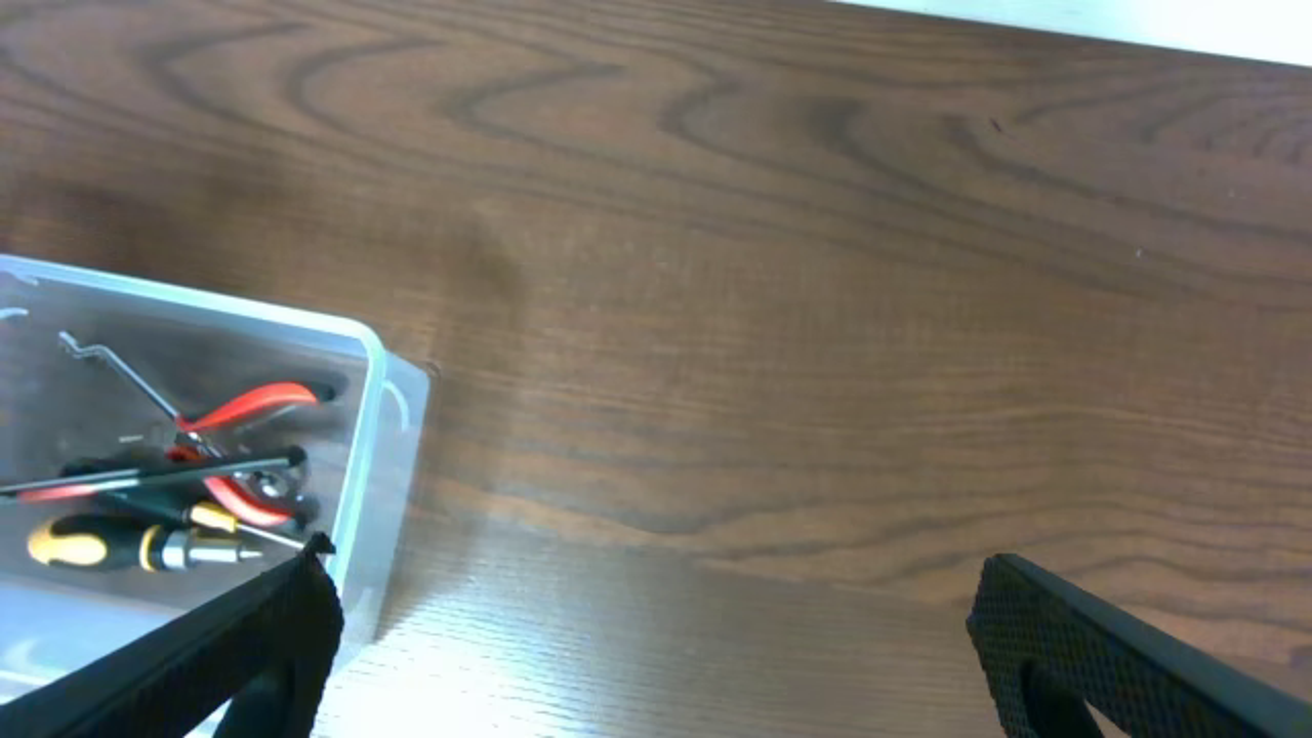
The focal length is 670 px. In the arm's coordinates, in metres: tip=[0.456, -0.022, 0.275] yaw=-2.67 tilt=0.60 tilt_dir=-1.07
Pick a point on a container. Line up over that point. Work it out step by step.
Container: pixel (212, 345)
Where the gripper would land: (659, 514)
Error right in the picture ≈ -0.267 m
Error up in the picture ≈ 0.095 m
Picture right, in the arm's axes = (cos(yaw), sin(yaw)) = (cos(-2.67), sin(-2.67)) = (-0.891, -0.454)
Picture up, in the arm's axes = (-sin(yaw), cos(yaw)) = (0.454, -0.891)
Move = error right × picture right + error up × picture up = -0.267 × (-0.891, -0.454) + 0.095 × (0.454, -0.891) = (0.281, 0.037) m
Goal = tip + move = (0.456, -0.022) + (0.281, 0.037) = (0.737, 0.015) m
Length of the move = √(0.281² + 0.037²) = 0.283 m
Lined up before moving (within 0.02 m)? 0.283 ≥ 0.02, so no
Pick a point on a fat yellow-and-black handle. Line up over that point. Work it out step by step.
Fat yellow-and-black handle: pixel (89, 542)
Where the gripper would land: (659, 514)
Error right in the picture ≈ -0.308 m
Error up in the picture ≈ -0.018 m
Picture right, in the arm's axes = (cos(yaw), sin(yaw)) = (cos(-2.67), sin(-2.67)) = (-0.891, -0.454)
Picture up, in the arm's axes = (-sin(yaw), cos(yaw)) = (0.454, -0.891)
Move = error right × picture right + error up × picture up = -0.308 × (-0.891, -0.454) + (-0.018) × (0.454, -0.891) = (0.266, 0.156) m
Goal = tip + move = (0.456, -0.022) + (0.266, 0.156) = (0.722, 0.134) m
Length of the move = √(0.266² + 0.156²) = 0.308 m
Lined up before moving (within 0.02 m)? 0.308 ≥ 0.02, so no
